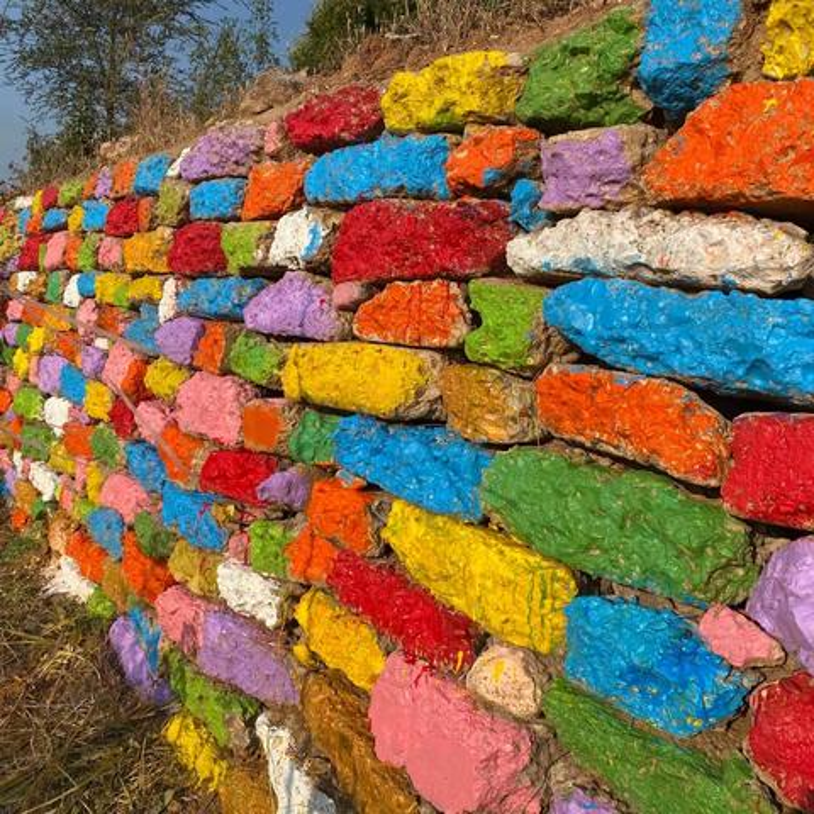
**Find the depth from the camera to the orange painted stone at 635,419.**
1.80 m.

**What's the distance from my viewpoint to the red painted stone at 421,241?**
2.14 m.

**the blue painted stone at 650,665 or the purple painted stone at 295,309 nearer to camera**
The blue painted stone.

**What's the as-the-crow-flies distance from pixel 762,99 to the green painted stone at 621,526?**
0.64 m.

